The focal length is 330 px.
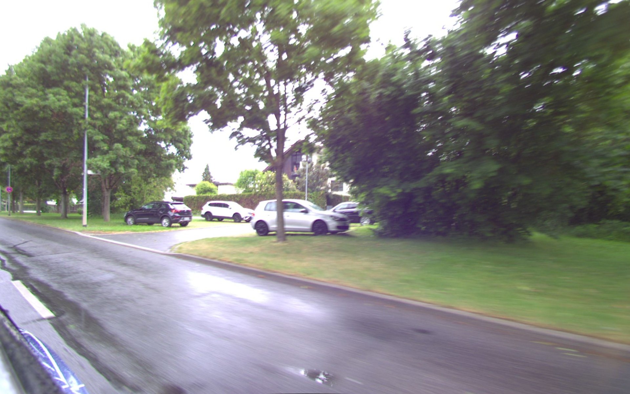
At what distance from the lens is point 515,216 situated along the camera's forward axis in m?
9.75

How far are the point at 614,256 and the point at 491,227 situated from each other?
9.33 feet

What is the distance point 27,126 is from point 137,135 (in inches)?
209

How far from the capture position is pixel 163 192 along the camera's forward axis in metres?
31.0

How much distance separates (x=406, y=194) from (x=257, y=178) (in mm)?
32728

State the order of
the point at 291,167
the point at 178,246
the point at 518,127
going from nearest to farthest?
the point at 518,127 < the point at 178,246 < the point at 291,167

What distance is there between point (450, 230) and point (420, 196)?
1.71 meters

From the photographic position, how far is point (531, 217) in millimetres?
10099

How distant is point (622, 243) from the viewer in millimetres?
12573

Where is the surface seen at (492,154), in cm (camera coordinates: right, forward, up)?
(473, 850, 103)

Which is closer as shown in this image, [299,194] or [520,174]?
[520,174]

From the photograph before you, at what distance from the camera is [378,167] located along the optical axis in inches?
446

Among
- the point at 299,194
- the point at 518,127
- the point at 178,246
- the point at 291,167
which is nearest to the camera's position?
the point at 518,127

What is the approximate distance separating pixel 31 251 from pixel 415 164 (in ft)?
40.9

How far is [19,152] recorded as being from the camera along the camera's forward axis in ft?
60.8

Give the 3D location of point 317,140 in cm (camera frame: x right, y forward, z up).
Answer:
(25, 1163, 191)

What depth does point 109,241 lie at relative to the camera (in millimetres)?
11807

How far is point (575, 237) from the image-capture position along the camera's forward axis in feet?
47.2

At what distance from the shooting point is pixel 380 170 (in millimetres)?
11413

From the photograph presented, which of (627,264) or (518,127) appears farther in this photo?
(518,127)

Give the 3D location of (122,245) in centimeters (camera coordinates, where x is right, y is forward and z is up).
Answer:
(-621, 1084, -159)

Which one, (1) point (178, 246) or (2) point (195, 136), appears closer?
(1) point (178, 246)

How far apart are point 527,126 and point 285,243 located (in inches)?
282
